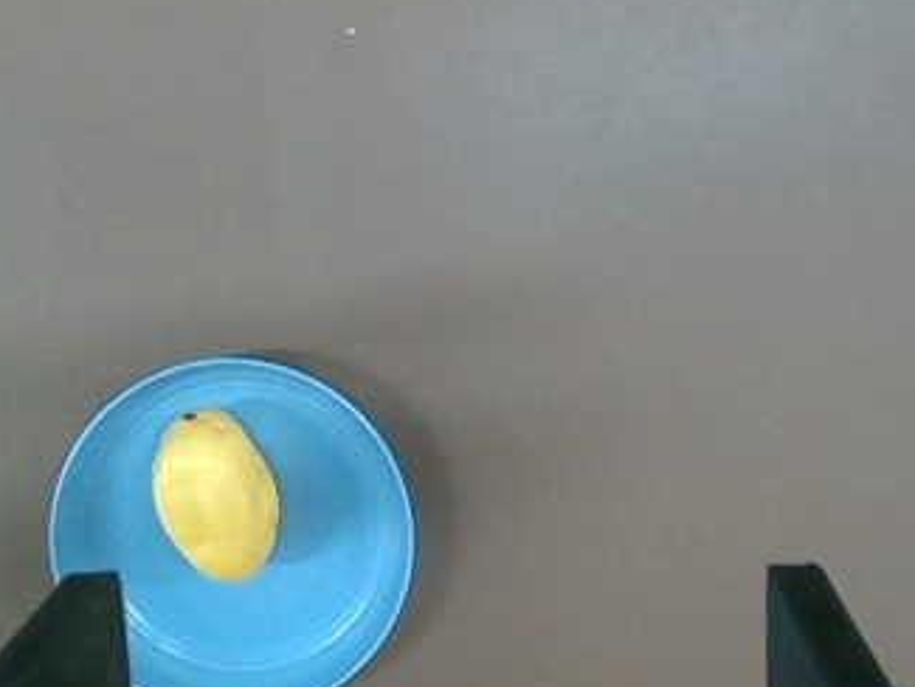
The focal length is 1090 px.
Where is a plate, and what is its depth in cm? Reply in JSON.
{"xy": [330, 598], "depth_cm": 60.7}
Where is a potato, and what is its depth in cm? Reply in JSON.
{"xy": [218, 496], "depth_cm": 56.2}
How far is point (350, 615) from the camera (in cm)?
60.4
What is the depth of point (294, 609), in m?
0.608
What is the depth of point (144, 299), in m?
0.607
